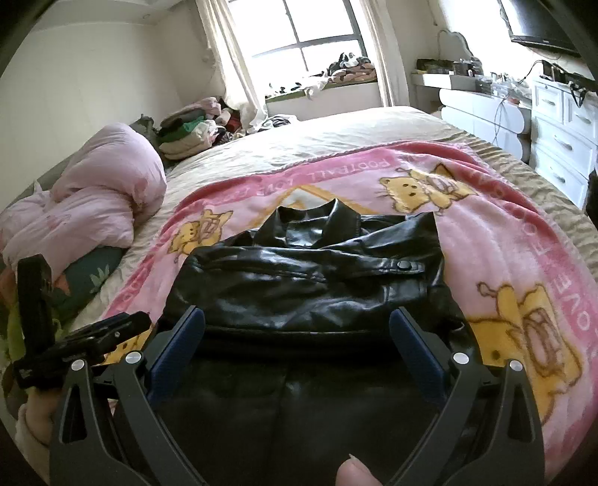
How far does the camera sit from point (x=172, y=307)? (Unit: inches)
12.5 inches
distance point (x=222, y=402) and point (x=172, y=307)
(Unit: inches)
7.0 inches
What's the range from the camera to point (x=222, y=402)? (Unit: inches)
8.1 inches
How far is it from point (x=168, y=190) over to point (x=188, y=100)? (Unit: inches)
81.6 inches
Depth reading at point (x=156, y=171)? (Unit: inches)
32.4 inches
